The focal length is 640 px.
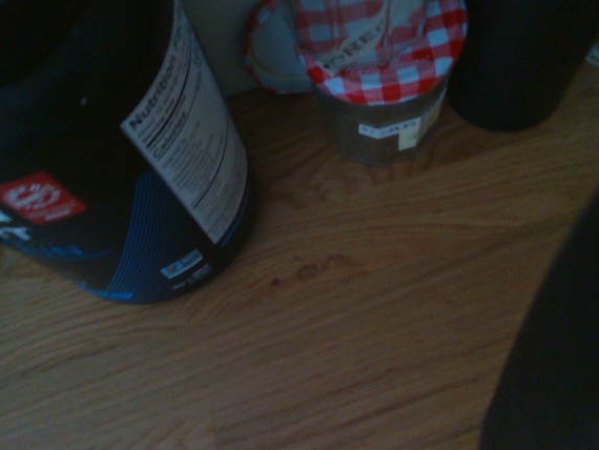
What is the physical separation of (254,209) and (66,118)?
172 millimetres

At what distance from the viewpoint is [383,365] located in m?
0.34

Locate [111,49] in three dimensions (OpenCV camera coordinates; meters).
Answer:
(-0.056, -0.053, 0.194)

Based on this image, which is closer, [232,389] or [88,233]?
[88,233]

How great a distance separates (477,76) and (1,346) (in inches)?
11.75

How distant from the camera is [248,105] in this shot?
1.295ft

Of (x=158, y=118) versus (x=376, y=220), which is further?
(x=376, y=220)

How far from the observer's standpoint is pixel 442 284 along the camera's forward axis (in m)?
0.35

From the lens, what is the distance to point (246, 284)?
1.181ft

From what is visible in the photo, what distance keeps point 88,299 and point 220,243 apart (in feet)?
0.32

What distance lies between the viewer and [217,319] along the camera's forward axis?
1.165 ft

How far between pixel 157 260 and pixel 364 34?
13.6cm

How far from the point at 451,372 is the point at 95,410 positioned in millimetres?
190

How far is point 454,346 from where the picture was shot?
1.111ft

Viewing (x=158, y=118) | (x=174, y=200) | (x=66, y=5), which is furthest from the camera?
(x=174, y=200)

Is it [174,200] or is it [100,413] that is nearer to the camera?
[174,200]

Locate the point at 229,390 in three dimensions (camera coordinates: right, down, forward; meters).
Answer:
(-0.037, 0.089, 0.341)

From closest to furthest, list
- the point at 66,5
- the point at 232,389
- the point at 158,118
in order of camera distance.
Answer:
the point at 66,5 → the point at 158,118 → the point at 232,389

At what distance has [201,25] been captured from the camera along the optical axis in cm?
32.8

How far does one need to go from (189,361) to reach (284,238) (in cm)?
8.6

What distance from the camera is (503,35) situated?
0.969ft

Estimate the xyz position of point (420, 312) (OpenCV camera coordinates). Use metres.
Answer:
(0.066, 0.048, 0.346)

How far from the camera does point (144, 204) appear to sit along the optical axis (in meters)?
0.25
